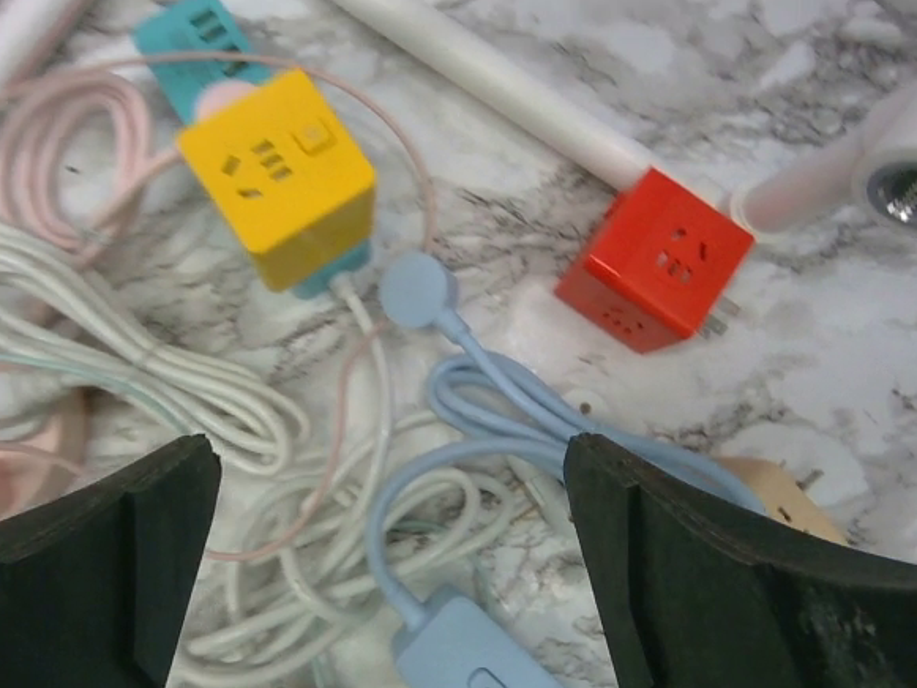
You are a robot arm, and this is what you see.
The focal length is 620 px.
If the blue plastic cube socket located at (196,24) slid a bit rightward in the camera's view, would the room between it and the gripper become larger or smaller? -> smaller
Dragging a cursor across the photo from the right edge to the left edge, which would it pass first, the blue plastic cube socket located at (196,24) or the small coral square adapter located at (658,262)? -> the small coral square adapter
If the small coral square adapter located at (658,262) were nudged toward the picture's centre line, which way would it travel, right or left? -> left
